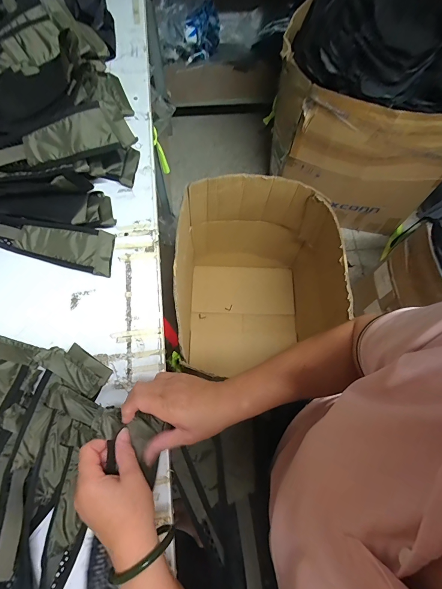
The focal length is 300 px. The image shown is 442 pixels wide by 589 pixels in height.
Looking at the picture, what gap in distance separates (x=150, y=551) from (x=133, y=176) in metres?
0.581

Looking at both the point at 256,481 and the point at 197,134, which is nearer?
the point at 256,481

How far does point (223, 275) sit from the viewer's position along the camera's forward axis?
127.2 cm

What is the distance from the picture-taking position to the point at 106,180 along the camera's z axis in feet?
1.956

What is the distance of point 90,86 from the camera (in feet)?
1.718

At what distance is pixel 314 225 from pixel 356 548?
888 mm

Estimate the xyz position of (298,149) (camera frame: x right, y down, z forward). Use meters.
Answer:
(0.266, -0.493, 1.099)

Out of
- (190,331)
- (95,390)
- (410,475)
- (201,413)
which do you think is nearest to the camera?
(410,475)

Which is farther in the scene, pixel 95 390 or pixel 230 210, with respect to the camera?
pixel 230 210

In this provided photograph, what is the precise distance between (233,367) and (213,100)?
1.236 meters

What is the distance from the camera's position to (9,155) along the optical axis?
1.674 ft

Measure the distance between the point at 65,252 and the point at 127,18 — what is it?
0.602 meters

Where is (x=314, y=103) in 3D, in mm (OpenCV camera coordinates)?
(270, -551, 942)

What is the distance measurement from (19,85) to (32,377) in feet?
1.641

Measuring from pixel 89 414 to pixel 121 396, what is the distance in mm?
51

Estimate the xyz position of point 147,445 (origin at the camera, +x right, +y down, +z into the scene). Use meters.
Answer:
(-0.092, 0.187, 0.351)

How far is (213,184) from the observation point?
901mm

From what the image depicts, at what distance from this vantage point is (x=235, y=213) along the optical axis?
1051mm

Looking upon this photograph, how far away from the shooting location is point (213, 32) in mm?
1428

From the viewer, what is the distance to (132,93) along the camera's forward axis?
670 millimetres

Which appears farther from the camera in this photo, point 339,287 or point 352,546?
point 339,287

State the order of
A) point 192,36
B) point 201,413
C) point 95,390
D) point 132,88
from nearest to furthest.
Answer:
point 201,413
point 95,390
point 132,88
point 192,36

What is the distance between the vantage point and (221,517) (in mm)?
406
